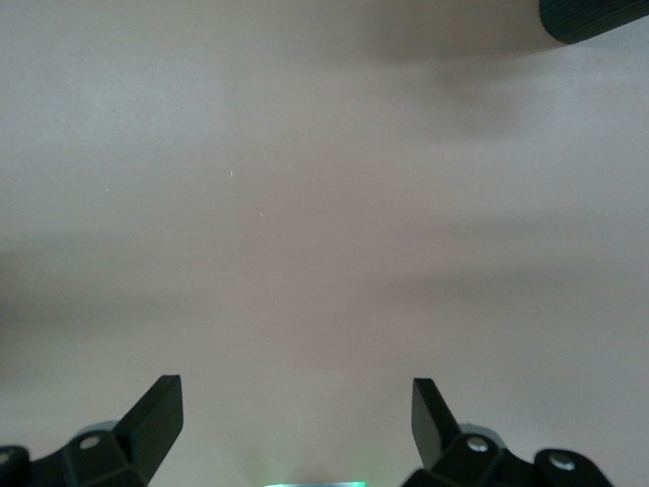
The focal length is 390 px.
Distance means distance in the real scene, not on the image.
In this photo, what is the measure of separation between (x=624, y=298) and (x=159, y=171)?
70.4 centimetres

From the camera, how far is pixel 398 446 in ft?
2.142

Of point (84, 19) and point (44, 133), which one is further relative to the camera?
point (44, 133)

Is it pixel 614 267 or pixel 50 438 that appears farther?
pixel 50 438

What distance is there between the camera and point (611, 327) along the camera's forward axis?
1.970 feet

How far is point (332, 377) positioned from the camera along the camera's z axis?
0.617m

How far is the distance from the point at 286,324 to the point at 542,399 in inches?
17.05

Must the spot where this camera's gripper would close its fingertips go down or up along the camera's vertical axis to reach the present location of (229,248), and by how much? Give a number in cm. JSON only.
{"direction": "up", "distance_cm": 5.5}

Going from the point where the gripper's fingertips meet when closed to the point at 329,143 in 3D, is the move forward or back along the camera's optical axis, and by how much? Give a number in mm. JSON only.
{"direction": "forward", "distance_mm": 362}

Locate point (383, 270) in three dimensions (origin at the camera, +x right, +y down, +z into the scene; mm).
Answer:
(83, 37, 573)

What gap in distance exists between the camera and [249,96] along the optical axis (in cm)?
51.0

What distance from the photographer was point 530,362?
2.016ft

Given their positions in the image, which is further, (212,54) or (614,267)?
(614,267)

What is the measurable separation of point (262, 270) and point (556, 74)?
475mm

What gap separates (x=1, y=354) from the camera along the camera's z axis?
23.60 inches

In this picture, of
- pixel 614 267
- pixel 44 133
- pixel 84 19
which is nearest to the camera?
pixel 84 19

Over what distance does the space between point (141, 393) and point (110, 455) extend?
0.600m

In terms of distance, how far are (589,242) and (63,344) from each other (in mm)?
803

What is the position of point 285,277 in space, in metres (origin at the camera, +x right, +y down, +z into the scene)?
(-0.060, 0.047, 0.574)

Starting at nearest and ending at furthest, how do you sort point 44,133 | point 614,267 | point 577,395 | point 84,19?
point 84,19, point 44,133, point 614,267, point 577,395

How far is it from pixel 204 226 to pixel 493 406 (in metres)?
0.535

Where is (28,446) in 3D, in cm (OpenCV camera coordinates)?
(-49.1, 33.3, 64.3)

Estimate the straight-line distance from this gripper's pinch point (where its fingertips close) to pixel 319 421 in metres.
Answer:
0.526

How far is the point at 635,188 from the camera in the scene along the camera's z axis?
54.6 cm

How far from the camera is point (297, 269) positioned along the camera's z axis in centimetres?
57.0

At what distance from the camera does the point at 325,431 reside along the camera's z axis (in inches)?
25.33

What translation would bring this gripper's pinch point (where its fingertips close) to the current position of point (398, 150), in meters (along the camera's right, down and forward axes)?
(0.107, -0.187, 0.366)
